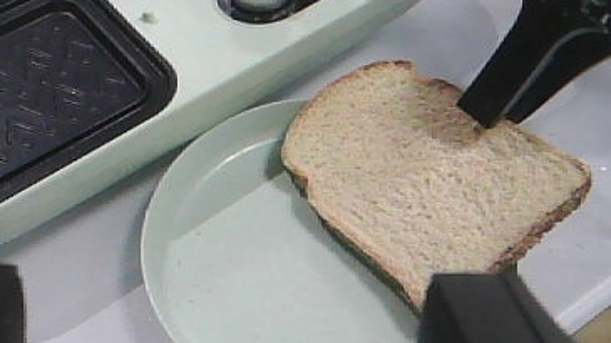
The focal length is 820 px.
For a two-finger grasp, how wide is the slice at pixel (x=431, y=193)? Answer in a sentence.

Edge to edge, the slice at pixel (x=431, y=193) spans 0.095 metres.

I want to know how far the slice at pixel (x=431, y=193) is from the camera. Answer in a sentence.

The distance from the camera to the slice at pixel (x=431, y=193) is 0.417 metres.

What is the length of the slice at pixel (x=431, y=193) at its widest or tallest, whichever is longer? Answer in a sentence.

Measured along its longest side, the slice at pixel (x=431, y=193) is about 0.135 metres.

